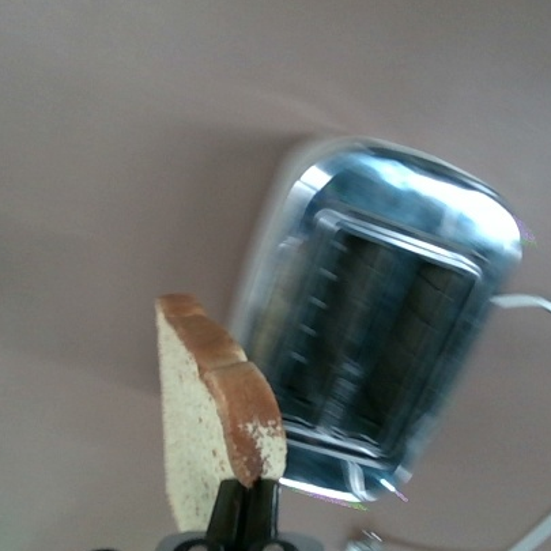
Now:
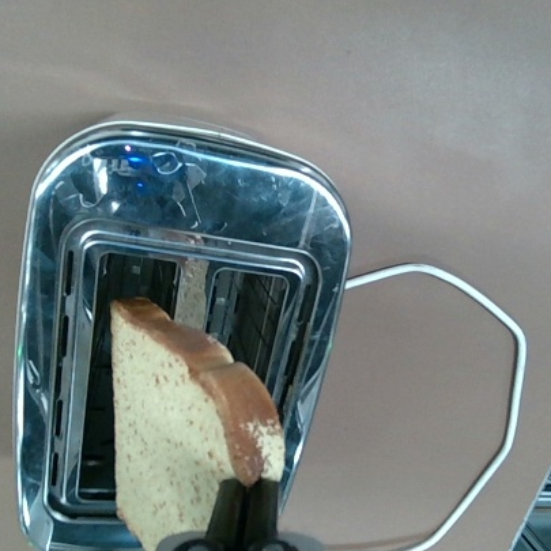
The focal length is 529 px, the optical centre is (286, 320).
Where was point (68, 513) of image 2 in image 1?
hidden
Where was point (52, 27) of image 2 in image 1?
[287, 67]
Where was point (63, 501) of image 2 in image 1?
hidden
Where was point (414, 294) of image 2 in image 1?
[528, 324]
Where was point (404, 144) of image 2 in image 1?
[544, 194]
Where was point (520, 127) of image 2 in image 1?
out of view
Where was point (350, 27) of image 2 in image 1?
[516, 93]
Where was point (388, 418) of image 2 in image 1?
[484, 433]
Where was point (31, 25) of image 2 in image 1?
[273, 63]
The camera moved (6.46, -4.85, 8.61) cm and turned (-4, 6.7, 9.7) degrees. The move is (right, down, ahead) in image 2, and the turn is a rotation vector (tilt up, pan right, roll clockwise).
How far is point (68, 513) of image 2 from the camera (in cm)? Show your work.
Match in image 1: hidden, so can't triangulate
Depth by eye ~ 28.3 cm
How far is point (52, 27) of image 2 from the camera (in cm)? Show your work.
Match in image 1: (287, 67)
Lens distortion: small
Corrected for the turn = (287, 67) rotated by (4, -6.7, -9.7) degrees = (176, 26)
Shift in x = 176 - 52 = 124 px
Pixels from centre = 176 - 286 = -110 px
Depth = (focal length * move right - pixels from centre * move ahead) / shift = (529 * 6.46 - (-110) * 8.61) / 124 = (3417.34 - (-947.1)) / 124 = 4364.44 / 124 = 35.2 cm
